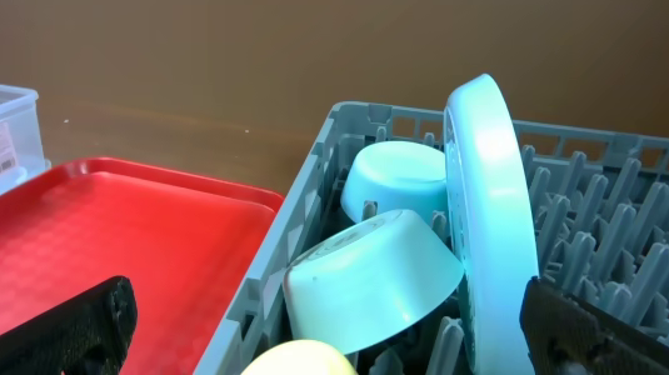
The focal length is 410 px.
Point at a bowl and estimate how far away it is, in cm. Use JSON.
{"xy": [375, 276], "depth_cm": 21.0}
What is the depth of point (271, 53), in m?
0.618
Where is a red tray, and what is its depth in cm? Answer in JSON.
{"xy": [111, 218], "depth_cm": 41.7}
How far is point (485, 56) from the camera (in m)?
0.550
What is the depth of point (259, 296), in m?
0.216
